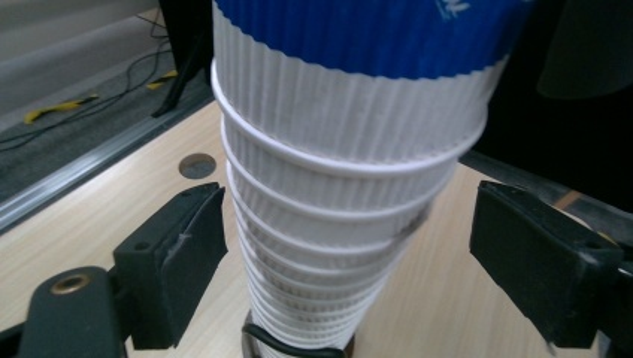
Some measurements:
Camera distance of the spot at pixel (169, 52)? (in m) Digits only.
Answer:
1.798
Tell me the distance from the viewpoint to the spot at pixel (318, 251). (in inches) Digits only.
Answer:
3.4
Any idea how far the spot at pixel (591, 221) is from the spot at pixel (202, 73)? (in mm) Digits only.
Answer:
1942
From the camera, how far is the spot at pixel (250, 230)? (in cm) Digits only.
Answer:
9.8
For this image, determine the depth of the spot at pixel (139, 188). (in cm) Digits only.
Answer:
40.9
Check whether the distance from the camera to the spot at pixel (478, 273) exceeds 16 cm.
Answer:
Yes.
